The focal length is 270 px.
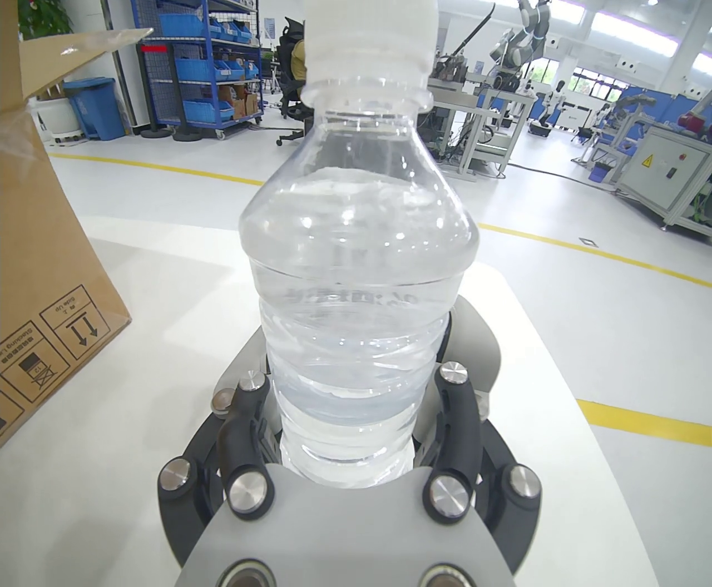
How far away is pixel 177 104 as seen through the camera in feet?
9.20

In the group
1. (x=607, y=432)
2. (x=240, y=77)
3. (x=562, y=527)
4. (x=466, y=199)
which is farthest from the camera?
(x=240, y=77)

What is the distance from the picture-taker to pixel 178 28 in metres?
2.45

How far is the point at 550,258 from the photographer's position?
64.39 inches

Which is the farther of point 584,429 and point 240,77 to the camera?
point 240,77

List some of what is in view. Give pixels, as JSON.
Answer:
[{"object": "water bottle", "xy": [359, 250]}]

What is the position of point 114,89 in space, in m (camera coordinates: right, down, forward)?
(-2.492, -2.230, 2.639)

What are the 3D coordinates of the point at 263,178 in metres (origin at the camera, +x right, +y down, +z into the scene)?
(-0.707, -0.974, 2.216)

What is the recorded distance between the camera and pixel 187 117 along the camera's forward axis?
2.96 meters

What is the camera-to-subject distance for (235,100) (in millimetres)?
3215

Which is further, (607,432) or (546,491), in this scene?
(607,432)

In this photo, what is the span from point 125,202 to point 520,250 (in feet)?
8.39

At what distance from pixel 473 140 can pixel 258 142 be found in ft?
8.09

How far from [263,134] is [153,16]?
4.994 feet

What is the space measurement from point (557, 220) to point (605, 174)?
2551 millimetres

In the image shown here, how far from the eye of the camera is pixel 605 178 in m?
3.44

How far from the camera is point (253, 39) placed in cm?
330.4

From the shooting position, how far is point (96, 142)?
2.65 m
